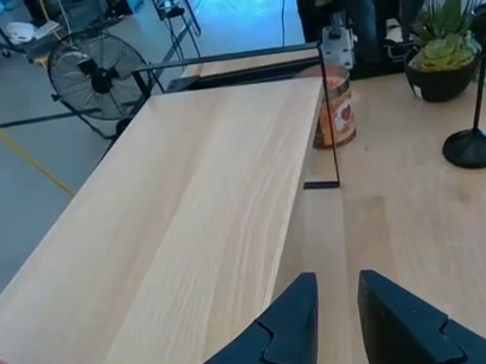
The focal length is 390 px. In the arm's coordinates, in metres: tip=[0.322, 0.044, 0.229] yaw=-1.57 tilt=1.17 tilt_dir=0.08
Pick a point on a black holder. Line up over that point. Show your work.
Black holder: pixel (473, 147)
Going straight down, the gripper lands: below the picture
Gap right in the picture ≈ 0.165 m
Gap up in the picture ≈ 0.330 m
Picture right, in the arm's axes = (cos(yaw), sin(yaw)) = (cos(-1.57), sin(-1.57)) = (0.001, -1.000)
Picture up, in the arm's axes = (-sin(yaw), cos(yaw)) = (1.000, 0.001)
Move = gap right · picture right + gap up · picture up = 0.165 · (0.001, -1.000) + 0.330 · (1.000, 0.001) = (0.330, -0.165) m
Target = tip + move = (0.322, 0.044) + (0.330, -0.165) = (0.652, -0.121) m
Length of the move = √(0.330² + (-0.165)²) = 0.369 m
Lined up already (within 0.02 m)? 0.369 ≥ 0.02, so no
